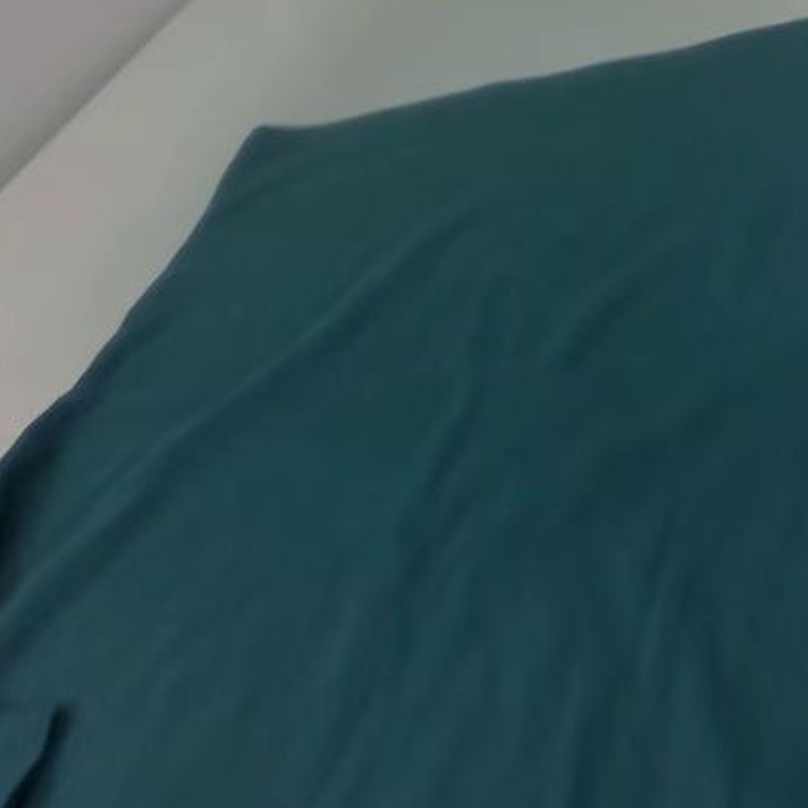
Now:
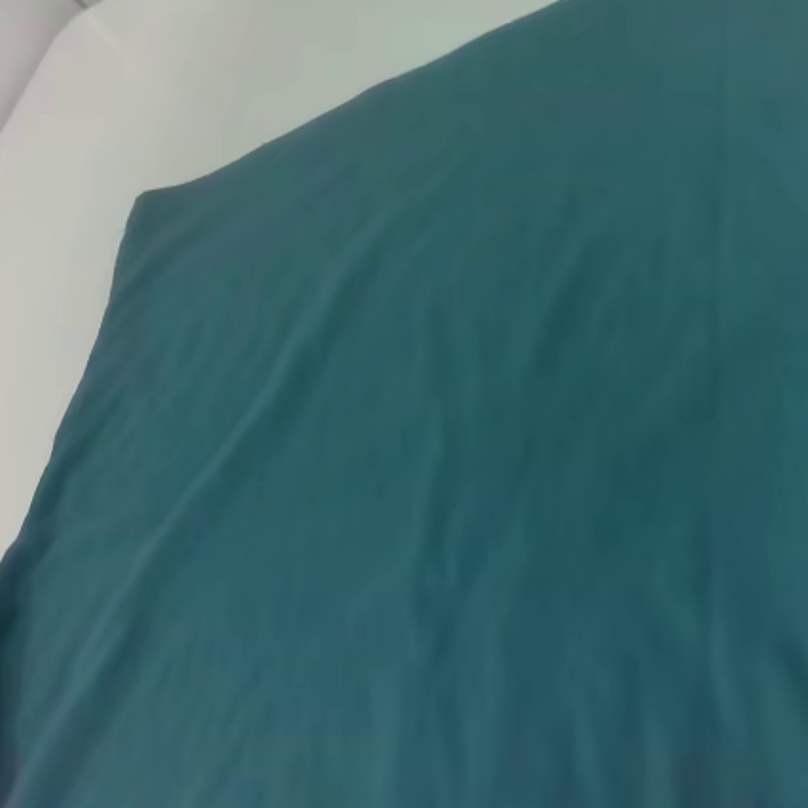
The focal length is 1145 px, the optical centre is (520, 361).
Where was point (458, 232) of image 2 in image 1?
[530, 229]
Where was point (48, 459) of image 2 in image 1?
[115, 332]
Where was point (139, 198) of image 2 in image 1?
[256, 129]
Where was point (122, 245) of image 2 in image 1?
[230, 165]
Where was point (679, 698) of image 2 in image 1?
[605, 664]
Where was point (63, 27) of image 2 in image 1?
out of view
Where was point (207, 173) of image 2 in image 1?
[323, 122]
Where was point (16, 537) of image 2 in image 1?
[67, 391]
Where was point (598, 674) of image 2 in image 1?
[542, 628]
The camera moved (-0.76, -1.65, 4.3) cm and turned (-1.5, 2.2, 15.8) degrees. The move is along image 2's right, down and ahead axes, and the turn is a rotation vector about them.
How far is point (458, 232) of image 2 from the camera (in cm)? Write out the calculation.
Same point in image 1: (530, 229)
Lens distortion: small
With the camera's turn undone = (530, 229) rotated by (1.5, -2.2, -15.8) degrees = (446, 207)
Parallax in y = 207 - 232 = -25 px
Pixels from centre = 207 - 361 = -154 px
Depth = (focal length * move down - pixels from centre * move ahead) / parallax = (1145 * (-1.65) - (-154) * 4.3) / (-25) = (-1889.25 - (-662.2)) / (-25) = -1227.05 / (-25) = 49.1 cm
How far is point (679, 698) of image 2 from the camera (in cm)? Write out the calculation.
Same point in image 1: (605, 664)
Lens distortion: small
With the camera's turn undone = (605, 664) rotated by (1.5, -2.2, -15.8) degrees = (635, 603)
Parallax in y = 603 - 698 = -95 px
Pixels from centre = 603 - 361 = 242 px
Depth = (focal length * move down - pixels from centre * move ahead) / parallax = (1145 * (-1.65) - 242 * 4.3) / (-95) = (-1889.25 - 1040.6) / (-95) = -2929.85 / (-95) = 30.8 cm
